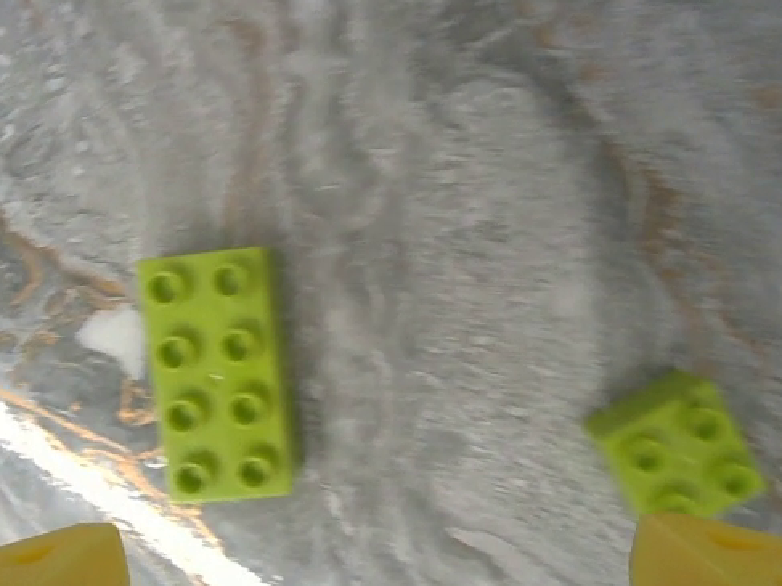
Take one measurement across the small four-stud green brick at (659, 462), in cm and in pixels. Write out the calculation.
Real size ≈ 3.3 cm
Endpoints: (618, 486), (734, 421)
Size in pixels = sqrt((734 - 618)^2 + (486 - 421)^2) = 133 px
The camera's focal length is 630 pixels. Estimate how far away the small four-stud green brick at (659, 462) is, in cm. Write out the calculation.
Depth = focal length * real size / size in pixels = 630 * 3.3 / 133 = 15.6 cm
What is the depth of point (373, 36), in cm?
16.8
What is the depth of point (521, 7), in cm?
16.6
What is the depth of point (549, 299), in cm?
17.3
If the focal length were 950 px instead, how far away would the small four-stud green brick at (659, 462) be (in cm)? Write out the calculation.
Depth = focal length * real size / size in pixels = 950 * 3.3 / 133 = 23.6 cm
